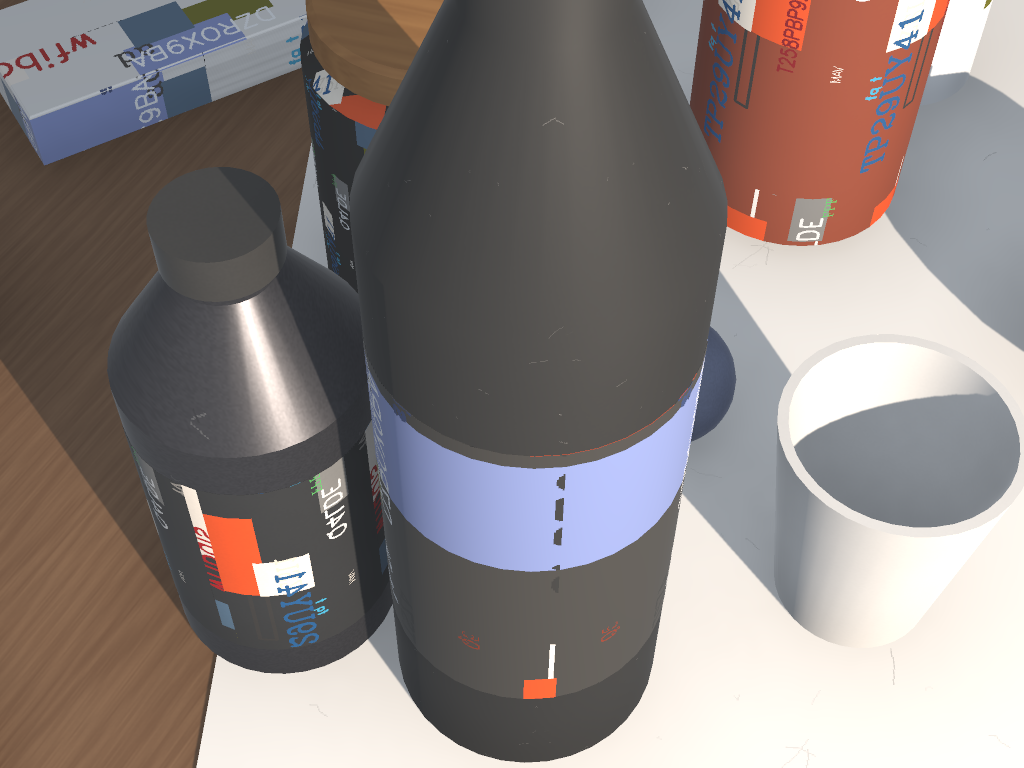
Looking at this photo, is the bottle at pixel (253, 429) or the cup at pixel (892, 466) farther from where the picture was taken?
The cup
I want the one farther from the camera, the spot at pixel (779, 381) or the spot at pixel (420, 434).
The spot at pixel (779, 381)
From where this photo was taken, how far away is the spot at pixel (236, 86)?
598 mm
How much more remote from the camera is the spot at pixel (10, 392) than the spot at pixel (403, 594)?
119 mm
